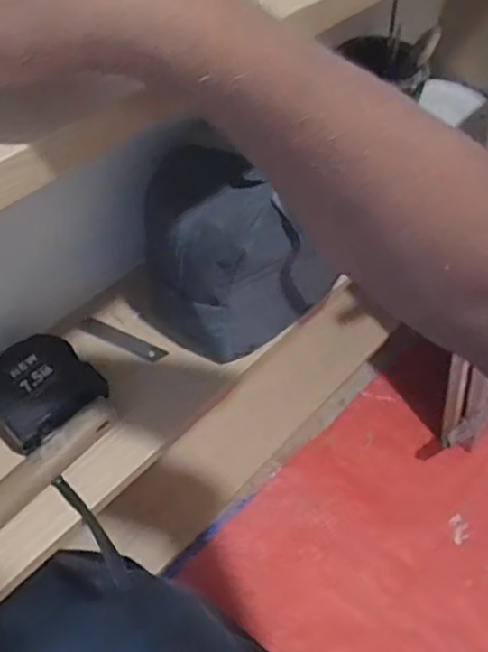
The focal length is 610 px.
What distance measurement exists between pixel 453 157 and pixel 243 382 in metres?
0.740

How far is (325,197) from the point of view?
0.799 ft

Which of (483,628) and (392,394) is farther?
(392,394)

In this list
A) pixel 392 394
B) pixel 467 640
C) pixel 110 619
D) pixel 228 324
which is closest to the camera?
pixel 228 324

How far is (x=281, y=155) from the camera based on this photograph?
227mm

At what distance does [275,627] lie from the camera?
0.895 metres

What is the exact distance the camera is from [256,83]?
200 mm

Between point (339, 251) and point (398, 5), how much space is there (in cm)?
53.0

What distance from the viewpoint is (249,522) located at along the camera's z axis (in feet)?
3.144

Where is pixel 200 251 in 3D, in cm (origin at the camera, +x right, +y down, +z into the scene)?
(-3.4, -5.9, 47.4)

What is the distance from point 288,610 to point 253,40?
870mm

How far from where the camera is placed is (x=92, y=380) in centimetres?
51.4

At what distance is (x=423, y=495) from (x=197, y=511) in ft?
1.258

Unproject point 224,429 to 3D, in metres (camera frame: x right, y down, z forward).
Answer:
(-0.031, 0.156, 0.958)

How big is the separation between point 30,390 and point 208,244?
191 mm

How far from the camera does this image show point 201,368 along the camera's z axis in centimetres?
56.9

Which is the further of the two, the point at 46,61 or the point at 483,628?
the point at 483,628

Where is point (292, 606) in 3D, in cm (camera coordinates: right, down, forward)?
(6.7, 39.1, 91.2)

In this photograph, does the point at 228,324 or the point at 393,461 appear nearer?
the point at 228,324

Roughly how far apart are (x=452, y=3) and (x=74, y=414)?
0.835 meters

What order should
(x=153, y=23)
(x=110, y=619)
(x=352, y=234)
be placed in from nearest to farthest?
1. (x=153, y=23)
2. (x=352, y=234)
3. (x=110, y=619)

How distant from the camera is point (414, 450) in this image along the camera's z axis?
105.8 centimetres

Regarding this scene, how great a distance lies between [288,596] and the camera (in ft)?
3.011
